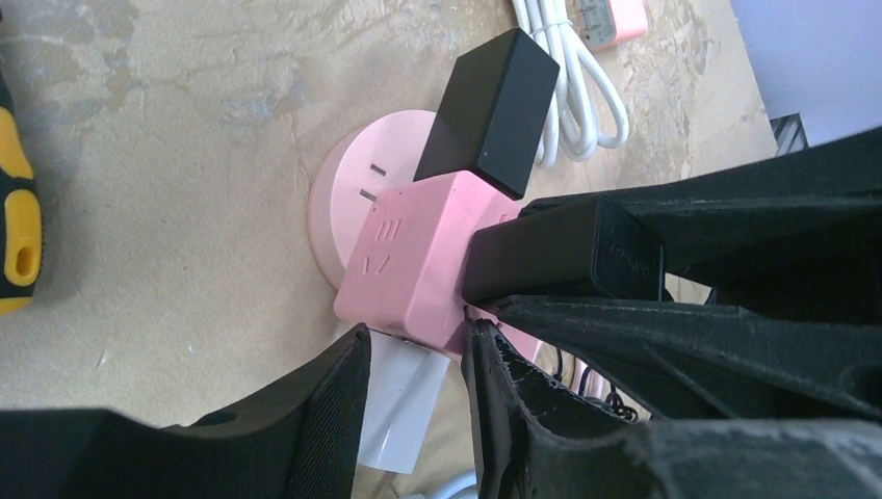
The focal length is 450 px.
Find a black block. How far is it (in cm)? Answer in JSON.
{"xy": [485, 135], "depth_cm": 17.3}
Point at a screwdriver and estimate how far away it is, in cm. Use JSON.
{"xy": [20, 207], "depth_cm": 13.1}
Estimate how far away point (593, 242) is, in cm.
10.8
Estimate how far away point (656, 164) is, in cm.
37.9
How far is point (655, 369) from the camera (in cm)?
11.5
